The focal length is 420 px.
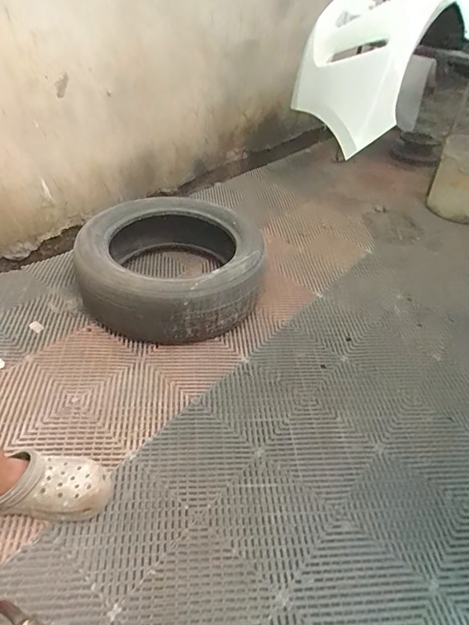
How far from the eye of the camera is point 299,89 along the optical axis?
170.4cm

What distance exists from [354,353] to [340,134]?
2.777 feet

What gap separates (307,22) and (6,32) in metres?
1.457

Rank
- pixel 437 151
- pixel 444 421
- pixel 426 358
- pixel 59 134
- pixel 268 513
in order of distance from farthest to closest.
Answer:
pixel 437 151
pixel 59 134
pixel 426 358
pixel 444 421
pixel 268 513

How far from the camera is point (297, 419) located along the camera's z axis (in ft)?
3.294

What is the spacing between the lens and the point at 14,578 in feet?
2.349

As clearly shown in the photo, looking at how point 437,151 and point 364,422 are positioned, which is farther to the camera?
point 437,151

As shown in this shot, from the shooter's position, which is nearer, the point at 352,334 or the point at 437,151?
the point at 352,334

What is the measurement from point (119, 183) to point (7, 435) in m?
1.147

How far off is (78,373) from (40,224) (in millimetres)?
757

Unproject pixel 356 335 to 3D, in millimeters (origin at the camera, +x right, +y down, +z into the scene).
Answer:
(367, 69, 1257)

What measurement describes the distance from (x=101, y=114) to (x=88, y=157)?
16.2 cm

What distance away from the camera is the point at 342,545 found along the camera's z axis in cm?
79.6

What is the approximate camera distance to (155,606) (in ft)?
2.300

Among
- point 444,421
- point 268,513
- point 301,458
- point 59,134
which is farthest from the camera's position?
point 59,134

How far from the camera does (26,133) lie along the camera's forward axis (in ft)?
4.281

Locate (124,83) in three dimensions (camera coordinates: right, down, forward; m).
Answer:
(-0.408, -0.852, 1.556)

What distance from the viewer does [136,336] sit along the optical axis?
3.662 feet

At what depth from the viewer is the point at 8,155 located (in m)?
1.279

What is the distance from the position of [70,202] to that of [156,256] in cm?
40.5

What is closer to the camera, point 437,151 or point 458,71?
point 458,71

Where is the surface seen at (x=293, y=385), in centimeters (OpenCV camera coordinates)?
(15.3, 18.8, 107.7)

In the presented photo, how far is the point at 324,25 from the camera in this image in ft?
5.388
